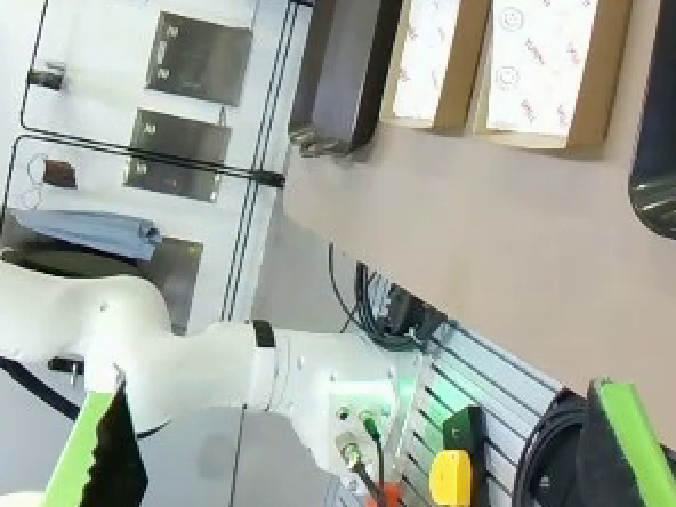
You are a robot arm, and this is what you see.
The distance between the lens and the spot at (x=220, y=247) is 4200 millimeters.
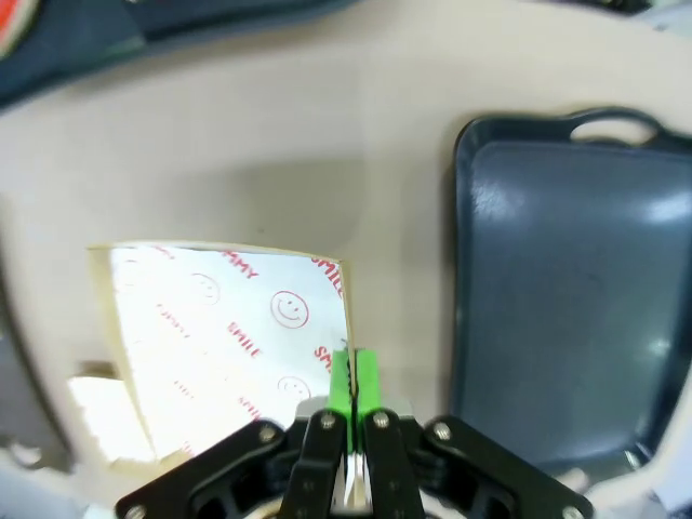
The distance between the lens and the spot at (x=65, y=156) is 286 millimeters.
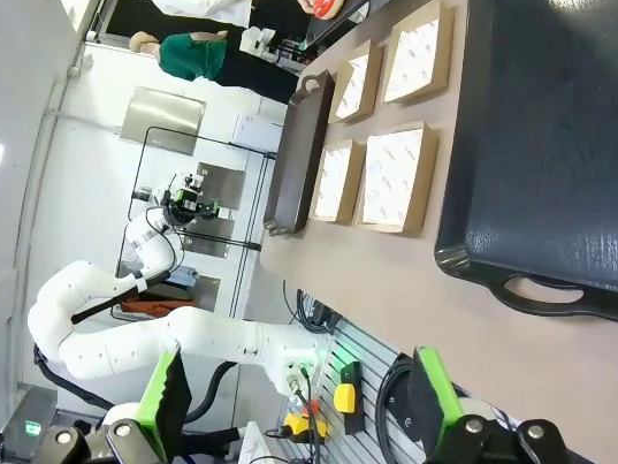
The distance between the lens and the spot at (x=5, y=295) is 2871 millimeters.
